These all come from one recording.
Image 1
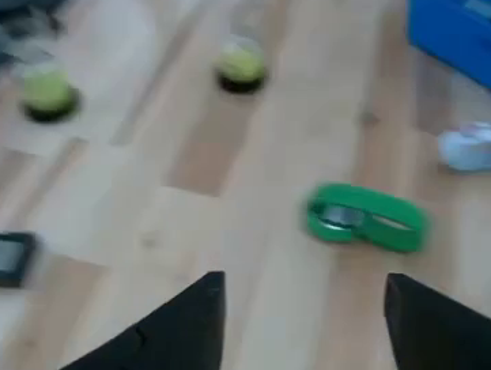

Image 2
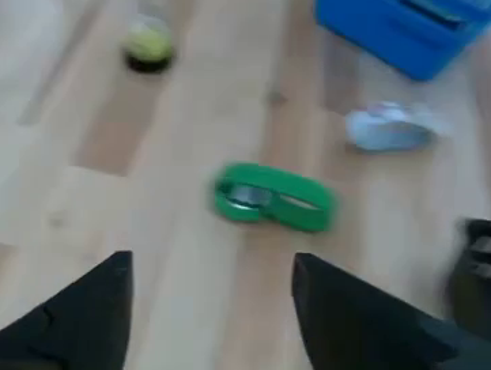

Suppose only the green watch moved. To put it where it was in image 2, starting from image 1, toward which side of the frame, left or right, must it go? Left
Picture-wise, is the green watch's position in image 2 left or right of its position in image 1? Left
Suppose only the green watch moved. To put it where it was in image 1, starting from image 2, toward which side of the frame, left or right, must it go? Right
